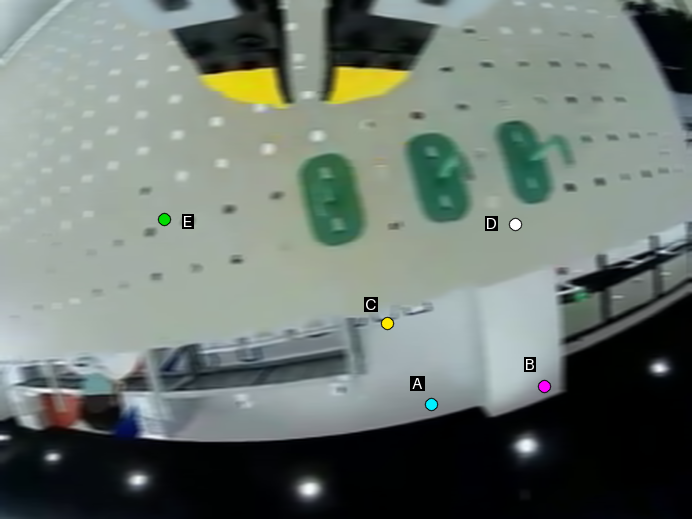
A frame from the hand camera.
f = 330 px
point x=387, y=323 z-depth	8 ft.
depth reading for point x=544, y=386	7 ft.
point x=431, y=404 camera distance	8 ft.
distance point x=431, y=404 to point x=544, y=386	3 ft.
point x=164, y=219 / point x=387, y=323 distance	8 ft.
